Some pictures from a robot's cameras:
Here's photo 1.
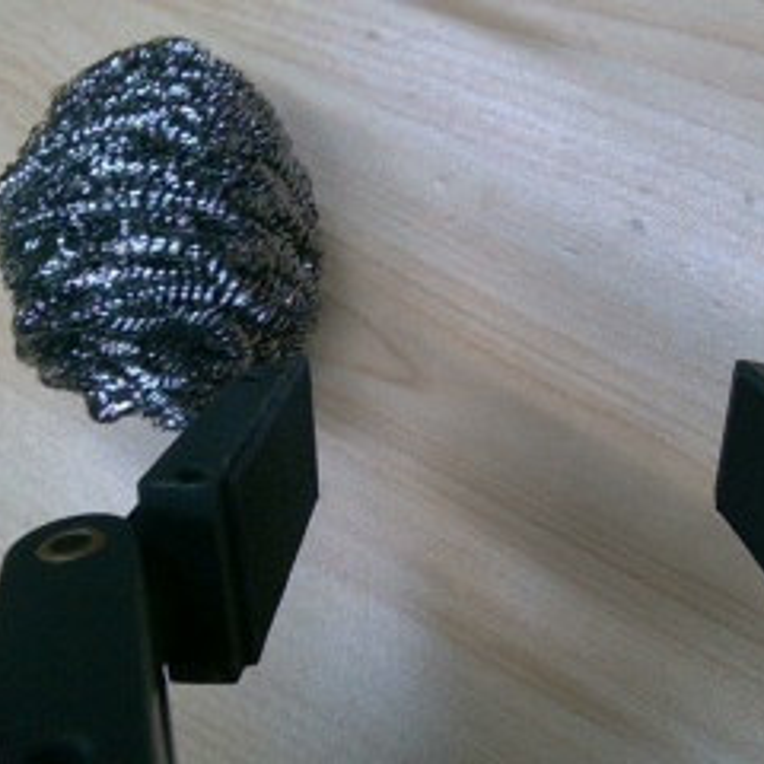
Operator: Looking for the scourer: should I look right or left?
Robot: left
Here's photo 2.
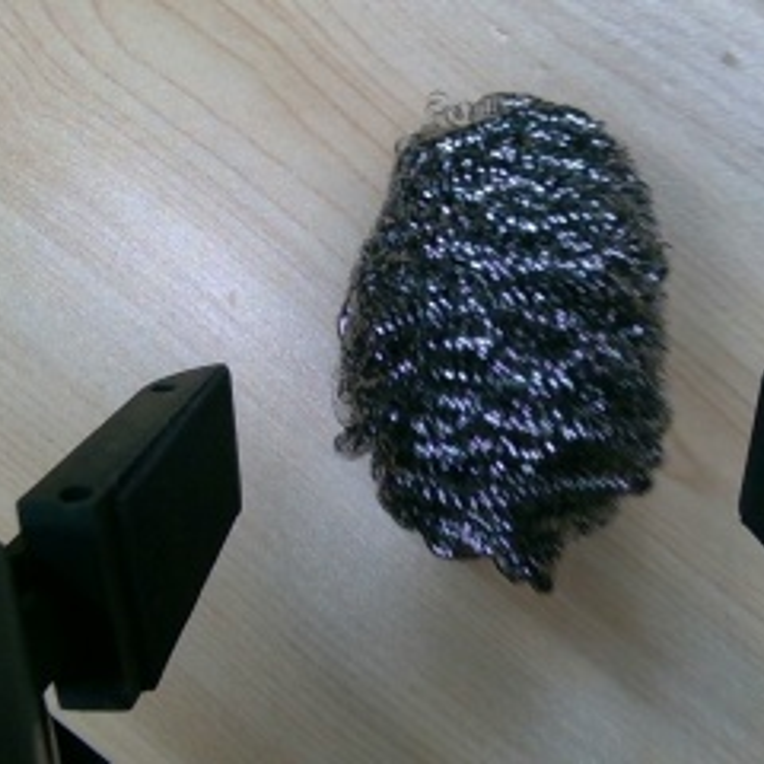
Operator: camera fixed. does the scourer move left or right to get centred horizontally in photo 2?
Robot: left
